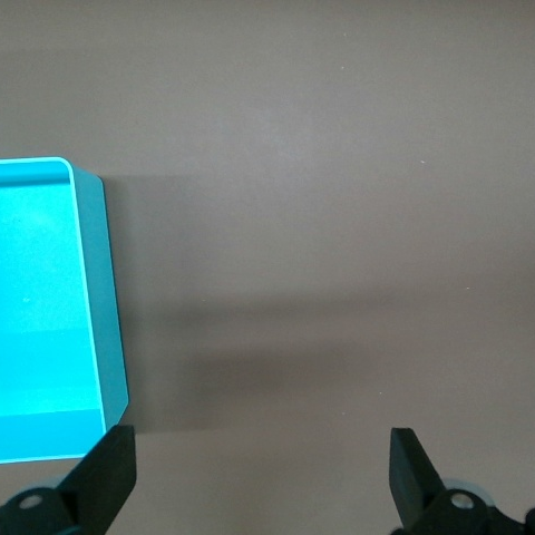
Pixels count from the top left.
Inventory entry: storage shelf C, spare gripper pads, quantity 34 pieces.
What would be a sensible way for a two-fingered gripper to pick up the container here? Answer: Grip one of its side walls at the rim, with a finger on each side, and lift slowly to keep it level.
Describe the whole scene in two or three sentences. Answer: A bright blue, open-topped plastic container sits at the left edge on a plain grey-brown surface, partly out of view. Two black gripper fingers reach in from the bottom corners. The rest of the surface is bare apart from soft shadows and a few tiny pale specks.
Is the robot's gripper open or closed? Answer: It is open.
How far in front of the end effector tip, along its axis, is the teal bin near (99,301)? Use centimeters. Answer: 30.9
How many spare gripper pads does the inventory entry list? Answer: The entry lists 34 pieces.
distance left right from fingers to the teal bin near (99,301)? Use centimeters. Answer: 20.1 left
